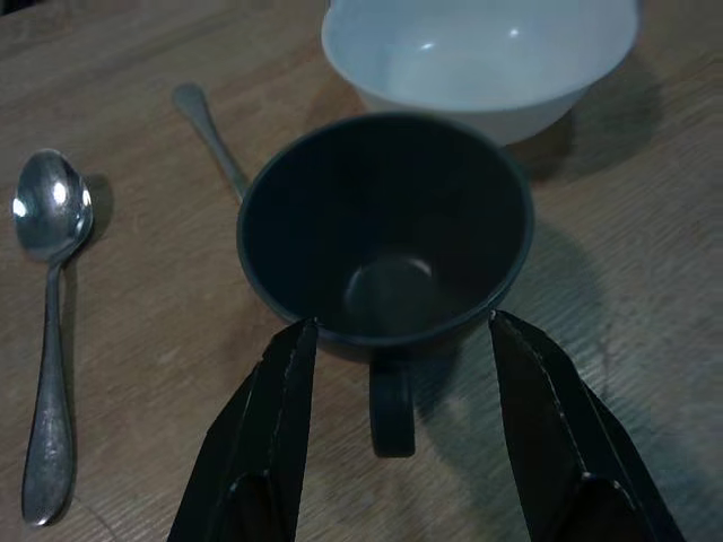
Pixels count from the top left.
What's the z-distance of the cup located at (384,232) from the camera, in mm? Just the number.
203
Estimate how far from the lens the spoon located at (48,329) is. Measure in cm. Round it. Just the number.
21
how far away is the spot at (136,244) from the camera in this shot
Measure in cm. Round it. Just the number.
23
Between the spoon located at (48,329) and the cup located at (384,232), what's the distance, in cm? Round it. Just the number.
16
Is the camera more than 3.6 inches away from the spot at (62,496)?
yes
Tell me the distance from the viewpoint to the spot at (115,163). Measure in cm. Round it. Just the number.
27
